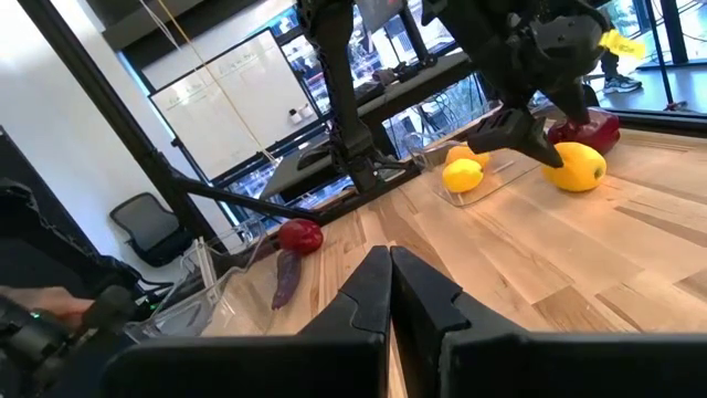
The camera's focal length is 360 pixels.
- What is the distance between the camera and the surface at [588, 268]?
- 0.320m
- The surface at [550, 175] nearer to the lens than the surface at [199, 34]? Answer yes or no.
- yes
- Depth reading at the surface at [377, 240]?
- 0.582m
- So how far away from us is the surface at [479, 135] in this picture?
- 0.356m
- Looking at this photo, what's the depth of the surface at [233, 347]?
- 0.035m
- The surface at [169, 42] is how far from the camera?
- 3.184m
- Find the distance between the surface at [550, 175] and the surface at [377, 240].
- 0.269m
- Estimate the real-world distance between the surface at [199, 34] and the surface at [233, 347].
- 3.766m
